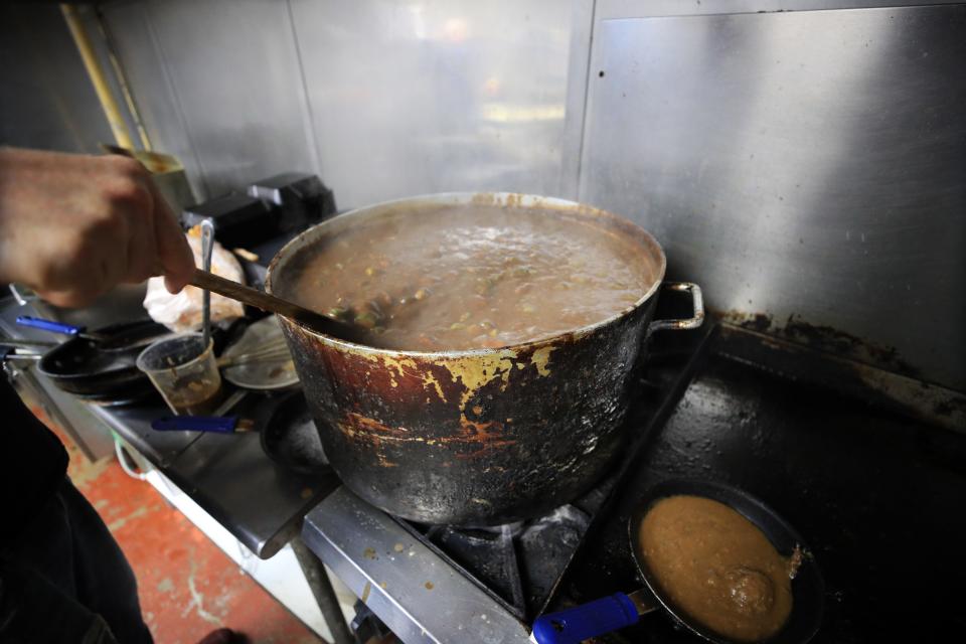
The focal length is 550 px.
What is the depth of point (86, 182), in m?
0.431
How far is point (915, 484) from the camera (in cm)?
78.3
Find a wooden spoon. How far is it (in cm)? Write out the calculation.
Position in the image: (275, 305)
Edges: (192, 275), (359, 337)
Size in pixels = sqrt((359 - 192)**2 + (337 - 275)**2) = 178 px
Real size ~ 18.9 cm
Depth = focal length * real size / size in pixels = 550 * 18.9 / 178 = 58.4 cm
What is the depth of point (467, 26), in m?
1.016
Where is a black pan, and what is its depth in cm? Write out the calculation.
Position in the image: (101, 364)
Edges: (40, 372), (167, 331)
Size in pixels = sqrt((167 - 40)**2 + (372 - 331)**2) = 133 px
Real size ~ 22.7 cm
Depth = focal length * real size / size in pixels = 550 * 22.7 / 133 = 93.9 cm
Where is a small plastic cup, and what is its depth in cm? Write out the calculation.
Position in the image: (184, 373)
Edges: (157, 341), (214, 410)
Size in pixels = sqrt((214 - 157)**2 + (410 - 341)**2) = 89 px
Real size ~ 14.7 cm
Depth = focal length * real size / size in pixels = 550 * 14.7 / 89 = 90.8 cm
